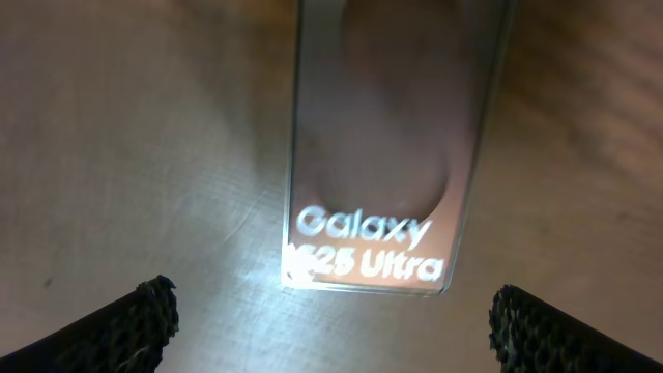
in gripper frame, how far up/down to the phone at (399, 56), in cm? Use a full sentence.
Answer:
The up/down offset of the phone at (399, 56) from the tool axis, in the gripper's frame, is 6.1 centimeters up.
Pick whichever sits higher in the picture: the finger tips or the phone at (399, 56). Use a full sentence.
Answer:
The phone at (399, 56) is higher in the picture.
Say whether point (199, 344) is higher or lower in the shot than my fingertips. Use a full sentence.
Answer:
In the shot, point (199, 344) appears lower than the fingertips.
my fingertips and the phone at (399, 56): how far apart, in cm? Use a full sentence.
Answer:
Measured from the fingertips, the phone is 9.2 centimeters away.
